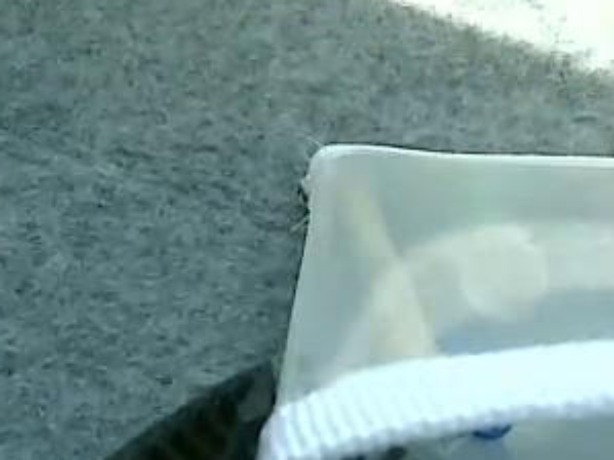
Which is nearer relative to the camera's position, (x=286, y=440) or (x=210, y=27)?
(x=286, y=440)

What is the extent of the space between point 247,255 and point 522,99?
10.2 cm

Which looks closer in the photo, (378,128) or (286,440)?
(286,440)

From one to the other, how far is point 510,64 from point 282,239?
0.093 metres

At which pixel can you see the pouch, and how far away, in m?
[612,280], 0.283 m

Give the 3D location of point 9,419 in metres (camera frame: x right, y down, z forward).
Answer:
(-0.088, 0.056, 0.272)

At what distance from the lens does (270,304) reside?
0.282 m

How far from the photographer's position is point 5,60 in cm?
29.1

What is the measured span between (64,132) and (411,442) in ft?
0.679

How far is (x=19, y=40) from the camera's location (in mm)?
293

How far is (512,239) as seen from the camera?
28.5cm

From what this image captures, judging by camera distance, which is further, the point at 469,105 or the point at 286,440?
the point at 469,105

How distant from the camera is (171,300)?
0.922ft

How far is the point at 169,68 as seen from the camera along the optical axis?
0.294 m

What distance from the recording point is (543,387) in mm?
112

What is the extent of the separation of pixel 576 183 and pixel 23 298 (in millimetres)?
174

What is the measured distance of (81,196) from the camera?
0.285 m

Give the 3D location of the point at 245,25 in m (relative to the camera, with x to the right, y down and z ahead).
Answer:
(-0.020, -0.065, 0.298)
